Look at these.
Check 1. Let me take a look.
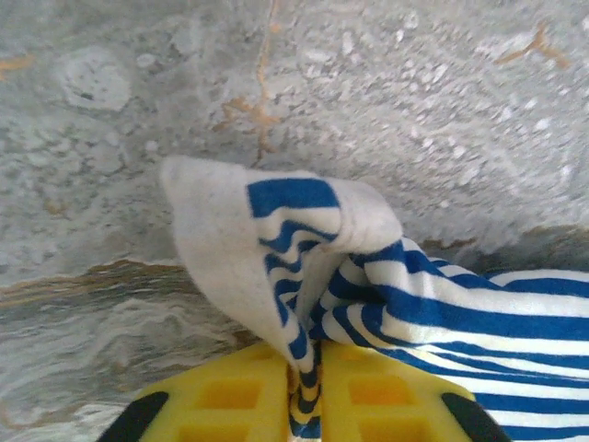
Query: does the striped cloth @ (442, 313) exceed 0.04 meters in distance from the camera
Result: yes
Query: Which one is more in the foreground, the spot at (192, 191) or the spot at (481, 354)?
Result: spot at (192, 191)
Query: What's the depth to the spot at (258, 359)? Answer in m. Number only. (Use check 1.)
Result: 0.077
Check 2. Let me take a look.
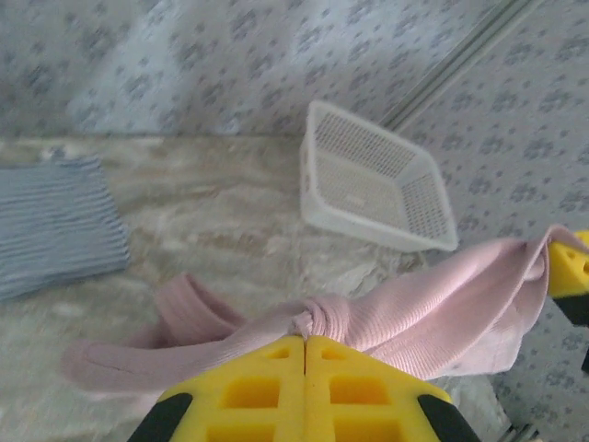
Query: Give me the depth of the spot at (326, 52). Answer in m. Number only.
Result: 0.603
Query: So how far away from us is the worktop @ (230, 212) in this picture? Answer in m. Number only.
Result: 0.611
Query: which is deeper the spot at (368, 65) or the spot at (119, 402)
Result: spot at (368, 65)
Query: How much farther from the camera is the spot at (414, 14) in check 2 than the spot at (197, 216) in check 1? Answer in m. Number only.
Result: 0.537
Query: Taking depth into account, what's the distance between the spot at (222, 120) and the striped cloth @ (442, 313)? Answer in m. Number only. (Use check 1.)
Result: 0.062
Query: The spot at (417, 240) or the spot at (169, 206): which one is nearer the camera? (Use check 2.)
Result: spot at (169, 206)
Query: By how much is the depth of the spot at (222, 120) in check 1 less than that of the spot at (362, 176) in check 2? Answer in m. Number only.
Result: 0.767
